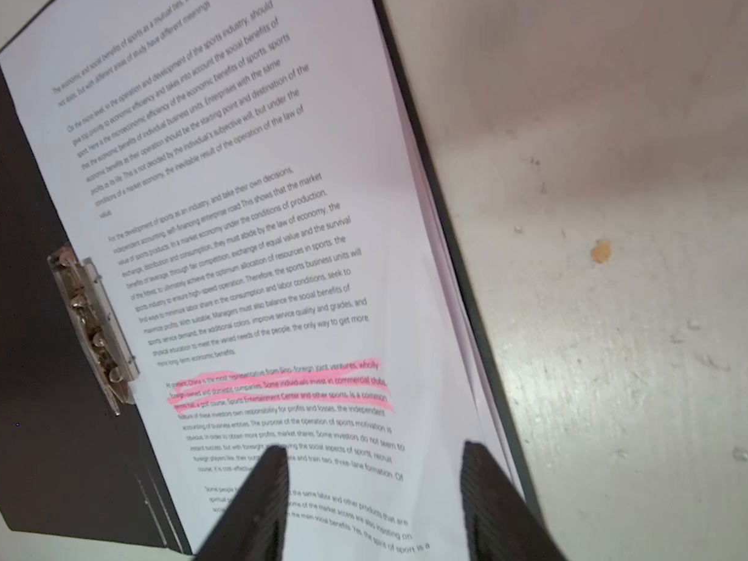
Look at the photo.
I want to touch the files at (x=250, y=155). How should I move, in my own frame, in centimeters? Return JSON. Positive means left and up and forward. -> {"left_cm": 5.2, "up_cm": 3.4, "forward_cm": 11.4}
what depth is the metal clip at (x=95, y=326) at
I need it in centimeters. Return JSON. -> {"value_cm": 25.1}
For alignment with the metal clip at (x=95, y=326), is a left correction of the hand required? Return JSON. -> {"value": true}
